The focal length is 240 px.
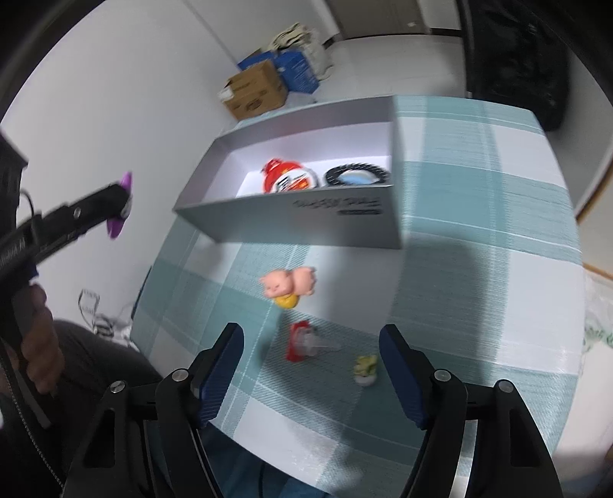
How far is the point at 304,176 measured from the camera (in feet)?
0.623

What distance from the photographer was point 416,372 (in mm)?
74

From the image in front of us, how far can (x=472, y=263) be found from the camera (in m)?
0.126

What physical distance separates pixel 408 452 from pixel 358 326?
0.088 m

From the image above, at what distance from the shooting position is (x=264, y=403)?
0.141 metres

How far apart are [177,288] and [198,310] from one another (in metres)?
0.050

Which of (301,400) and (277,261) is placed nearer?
(301,400)

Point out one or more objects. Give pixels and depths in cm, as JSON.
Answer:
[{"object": "pink pig charm", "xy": [289, 285], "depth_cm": 15.5}]

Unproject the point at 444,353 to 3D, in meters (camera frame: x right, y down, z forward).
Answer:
(0.075, 0.050, 0.113)

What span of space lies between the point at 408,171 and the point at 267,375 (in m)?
0.191

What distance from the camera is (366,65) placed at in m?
1.087

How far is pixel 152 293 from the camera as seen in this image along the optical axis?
9.57 inches

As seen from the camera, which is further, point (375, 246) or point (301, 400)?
point (375, 246)

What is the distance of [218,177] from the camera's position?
219mm

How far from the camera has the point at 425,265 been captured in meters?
0.139

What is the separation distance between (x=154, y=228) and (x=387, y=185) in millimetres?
1054

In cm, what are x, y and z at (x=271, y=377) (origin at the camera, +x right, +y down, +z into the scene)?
(-2.8, 7.7, 14.8)

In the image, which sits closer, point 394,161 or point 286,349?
point 394,161
